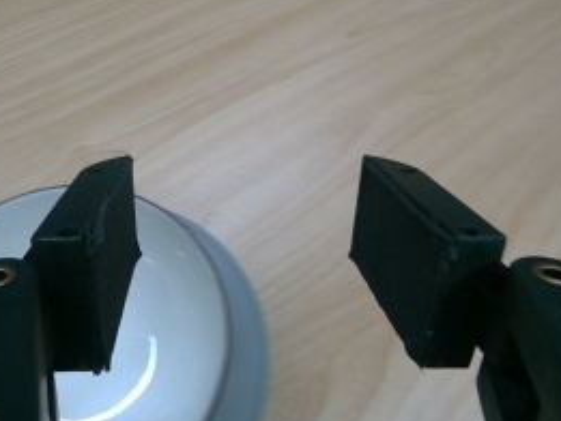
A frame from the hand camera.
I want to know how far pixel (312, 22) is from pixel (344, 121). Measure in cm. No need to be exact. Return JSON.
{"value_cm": 9}
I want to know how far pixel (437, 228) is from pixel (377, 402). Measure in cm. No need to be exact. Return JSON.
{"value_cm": 16}
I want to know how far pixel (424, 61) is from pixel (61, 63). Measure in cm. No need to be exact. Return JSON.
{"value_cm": 24}
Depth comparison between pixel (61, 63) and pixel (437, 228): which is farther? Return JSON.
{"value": "pixel (61, 63)"}
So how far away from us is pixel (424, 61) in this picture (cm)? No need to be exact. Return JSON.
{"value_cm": 33}
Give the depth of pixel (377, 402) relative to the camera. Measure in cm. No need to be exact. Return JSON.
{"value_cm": 22}
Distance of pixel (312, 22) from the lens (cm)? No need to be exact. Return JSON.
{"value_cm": 34}
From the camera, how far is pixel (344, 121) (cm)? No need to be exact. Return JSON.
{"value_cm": 30}
